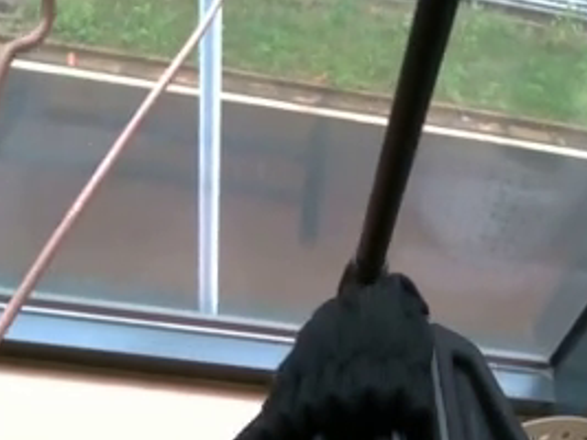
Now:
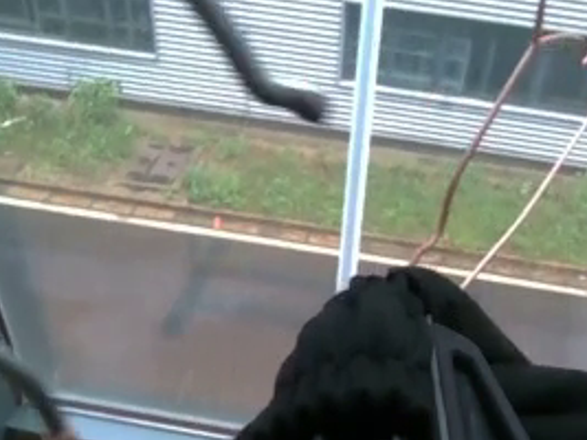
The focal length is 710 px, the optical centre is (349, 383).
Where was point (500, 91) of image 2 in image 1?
out of view
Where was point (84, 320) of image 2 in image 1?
out of view
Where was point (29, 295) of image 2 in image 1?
out of view
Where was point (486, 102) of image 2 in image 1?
out of view
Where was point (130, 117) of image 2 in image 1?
out of view
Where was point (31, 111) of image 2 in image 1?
out of view
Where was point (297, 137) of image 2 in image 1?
out of view
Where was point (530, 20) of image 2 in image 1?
out of view
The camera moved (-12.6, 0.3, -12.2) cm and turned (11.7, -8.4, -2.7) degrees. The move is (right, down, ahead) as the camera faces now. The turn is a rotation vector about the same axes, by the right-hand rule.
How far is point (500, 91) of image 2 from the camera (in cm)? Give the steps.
Match in image 1: out of view, so can't triangulate
Depth by eye: about 91.1 cm
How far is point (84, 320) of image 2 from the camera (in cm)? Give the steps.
Match in image 1: out of view, so can't triangulate
Depth by eye: about 137.7 cm
